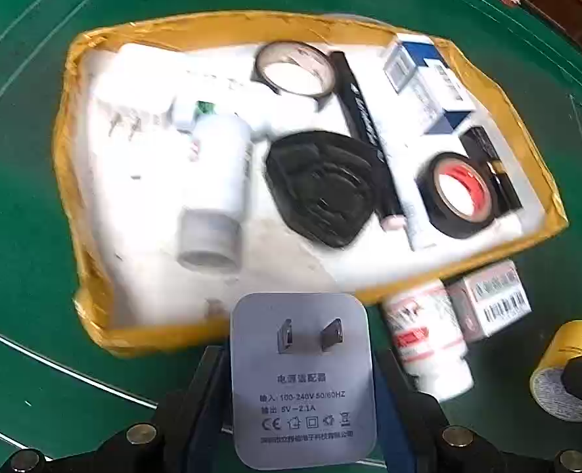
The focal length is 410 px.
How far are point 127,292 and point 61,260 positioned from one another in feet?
0.133

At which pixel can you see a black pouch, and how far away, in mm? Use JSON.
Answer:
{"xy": [320, 187], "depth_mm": 203}

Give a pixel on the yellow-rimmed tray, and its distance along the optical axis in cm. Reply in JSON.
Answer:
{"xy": [77, 95], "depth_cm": 19.1}

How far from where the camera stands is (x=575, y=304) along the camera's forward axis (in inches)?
10.59

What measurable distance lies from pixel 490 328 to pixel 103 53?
0.889ft

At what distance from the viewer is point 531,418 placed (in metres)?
0.217

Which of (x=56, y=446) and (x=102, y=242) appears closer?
(x=56, y=446)

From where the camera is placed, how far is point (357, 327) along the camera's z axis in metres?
0.112

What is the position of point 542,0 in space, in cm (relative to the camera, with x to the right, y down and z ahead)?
(79.9, -76.6, 94.4)

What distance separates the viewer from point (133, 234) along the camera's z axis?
0.630 ft

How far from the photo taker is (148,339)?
0.133 metres

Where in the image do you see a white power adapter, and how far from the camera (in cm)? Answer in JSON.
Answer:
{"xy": [303, 378], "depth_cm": 10.5}

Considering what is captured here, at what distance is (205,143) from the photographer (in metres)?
0.189

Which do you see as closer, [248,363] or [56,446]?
[248,363]

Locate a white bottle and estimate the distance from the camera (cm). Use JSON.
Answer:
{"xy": [215, 187], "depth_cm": 18.2}

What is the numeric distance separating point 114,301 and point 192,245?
48 millimetres

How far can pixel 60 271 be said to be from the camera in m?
0.177

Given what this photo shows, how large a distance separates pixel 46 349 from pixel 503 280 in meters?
0.244

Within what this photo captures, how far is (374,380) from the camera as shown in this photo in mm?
107

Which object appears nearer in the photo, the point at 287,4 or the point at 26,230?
the point at 26,230

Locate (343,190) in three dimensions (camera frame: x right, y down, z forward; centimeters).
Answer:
(2.7, -2.4, 20.6)
